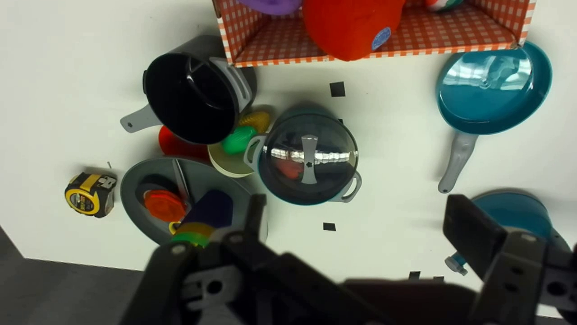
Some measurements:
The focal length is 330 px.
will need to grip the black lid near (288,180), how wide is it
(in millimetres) 116 mm.
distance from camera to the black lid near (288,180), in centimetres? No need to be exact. 42 cm.
